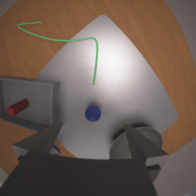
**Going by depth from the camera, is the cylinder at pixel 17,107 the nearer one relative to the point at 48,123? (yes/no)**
yes

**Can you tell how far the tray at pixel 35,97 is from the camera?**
30.3 cm

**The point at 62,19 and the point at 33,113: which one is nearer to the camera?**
the point at 62,19

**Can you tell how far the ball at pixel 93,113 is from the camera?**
26.9 cm

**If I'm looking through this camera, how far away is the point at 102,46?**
26.4 cm

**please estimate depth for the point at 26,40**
26.1 cm

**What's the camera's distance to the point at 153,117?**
31.1 cm

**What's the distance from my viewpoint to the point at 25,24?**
24.1 cm

